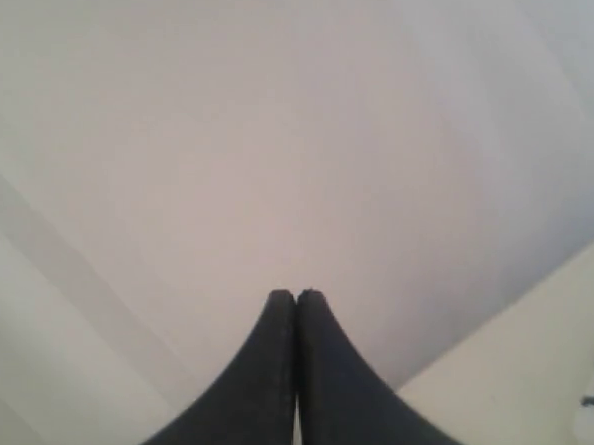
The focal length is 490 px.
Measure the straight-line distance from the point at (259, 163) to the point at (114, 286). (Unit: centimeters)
About 27.0 cm
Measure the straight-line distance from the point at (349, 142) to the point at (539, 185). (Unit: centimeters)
About 30.6 cm
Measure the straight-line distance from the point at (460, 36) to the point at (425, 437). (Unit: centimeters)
About 73.3 cm
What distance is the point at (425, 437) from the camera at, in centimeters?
About 6.6 cm
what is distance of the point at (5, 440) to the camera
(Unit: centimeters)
About 72.6 cm
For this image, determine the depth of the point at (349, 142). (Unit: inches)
About 28.0 in
